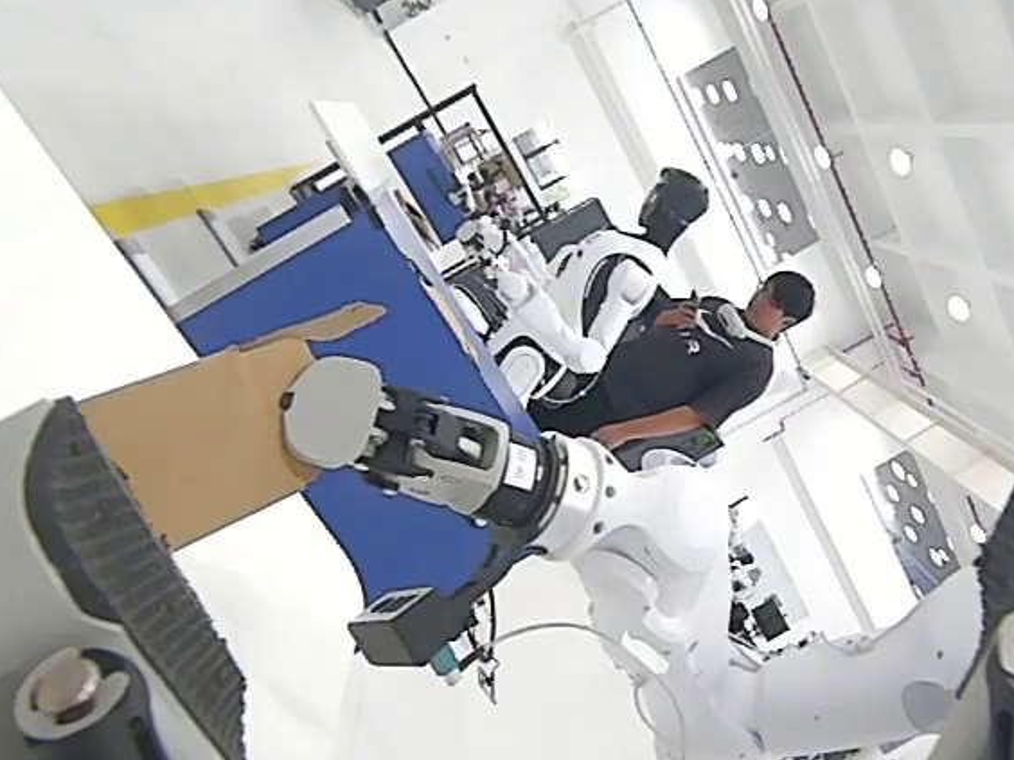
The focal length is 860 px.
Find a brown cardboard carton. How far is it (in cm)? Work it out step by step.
Pixel: (196, 448)
Edge pixels: (227, 350), (286, 496)
Size in the image = √((286 - 227)² + (496 - 350)²) = 157 px
Physical size ≈ 8.1 cm
Distance = focal length · physical size / size in the image = 860 · 8.1 / 157 = 44.4 cm
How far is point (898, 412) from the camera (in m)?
6.725
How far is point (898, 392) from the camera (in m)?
6.827
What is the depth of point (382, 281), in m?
1.256
